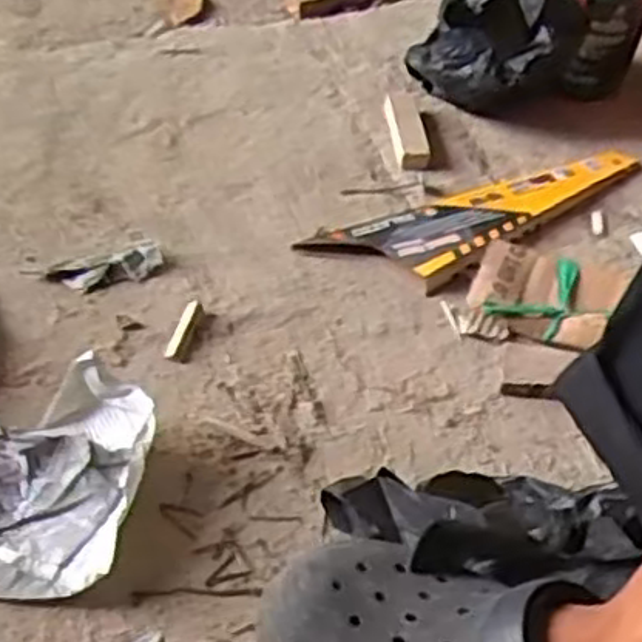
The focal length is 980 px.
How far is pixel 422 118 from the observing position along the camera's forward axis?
1011 mm

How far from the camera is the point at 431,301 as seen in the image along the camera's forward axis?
0.814 m

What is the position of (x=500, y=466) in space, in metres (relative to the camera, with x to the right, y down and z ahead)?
(0.131, 0.107, 0.713)

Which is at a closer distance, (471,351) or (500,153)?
(471,351)

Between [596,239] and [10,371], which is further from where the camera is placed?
[596,239]

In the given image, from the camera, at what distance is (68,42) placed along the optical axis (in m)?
1.069

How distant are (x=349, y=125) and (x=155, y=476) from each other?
18.07 inches

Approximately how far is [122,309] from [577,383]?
40.6 centimetres

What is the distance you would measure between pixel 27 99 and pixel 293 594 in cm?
61.1

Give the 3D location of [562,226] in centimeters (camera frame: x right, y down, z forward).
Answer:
(21.9, -8.4, 90.9)

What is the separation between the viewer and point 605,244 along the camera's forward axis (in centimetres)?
90.1

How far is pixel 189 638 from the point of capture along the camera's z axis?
58.8 centimetres

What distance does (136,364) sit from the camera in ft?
2.430

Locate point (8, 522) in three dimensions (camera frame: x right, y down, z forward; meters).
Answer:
(-0.202, 0.130, 0.621)

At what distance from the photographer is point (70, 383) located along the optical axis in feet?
2.225

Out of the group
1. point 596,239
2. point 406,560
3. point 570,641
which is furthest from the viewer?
point 596,239

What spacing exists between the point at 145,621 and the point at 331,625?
142mm

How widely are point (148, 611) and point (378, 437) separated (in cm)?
21.2

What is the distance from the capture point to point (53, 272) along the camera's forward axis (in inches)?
31.31

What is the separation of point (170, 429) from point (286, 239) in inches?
8.96

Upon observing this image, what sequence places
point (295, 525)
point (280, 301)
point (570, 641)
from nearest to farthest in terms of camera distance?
point (570, 641), point (295, 525), point (280, 301)

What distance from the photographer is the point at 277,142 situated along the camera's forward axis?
0.949 m

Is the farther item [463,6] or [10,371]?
[463,6]
